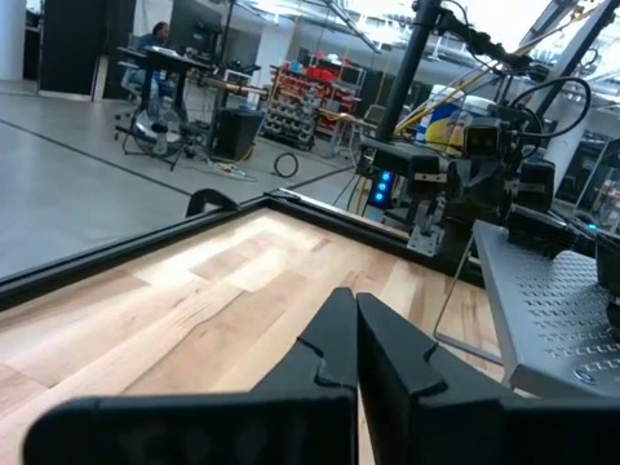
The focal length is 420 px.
Query: How far is the surface at (14, 217) from where the picture was taken?
Result: 1.83 m
Query: How far is the surface at (169, 191) from where the picture was taken?
Result: 2.40 m
Query: How far is the surface at (252, 354) from where the picture was taken?
Result: 0.32 m
Query: How far is the surface at (227, 344) from where the picture was taken?
Result: 0.32 m
